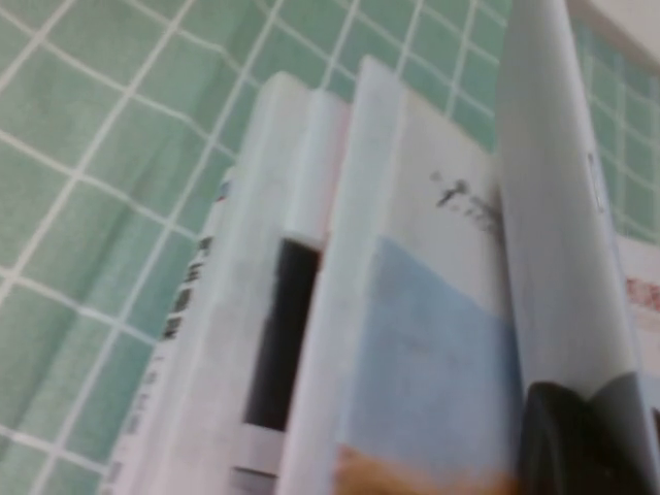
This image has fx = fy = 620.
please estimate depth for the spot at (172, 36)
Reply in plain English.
Roughly 290 millimeters from the viewpoint.
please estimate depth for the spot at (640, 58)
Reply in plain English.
Roughly 457 millimeters from the viewpoint.
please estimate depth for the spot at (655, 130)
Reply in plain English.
Roughly 456 millimeters from the viewpoint.
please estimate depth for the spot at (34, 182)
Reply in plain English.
Roughly 237 millimeters from the viewpoint.
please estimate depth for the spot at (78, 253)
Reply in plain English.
Roughly 239 millimeters from the viewpoint.
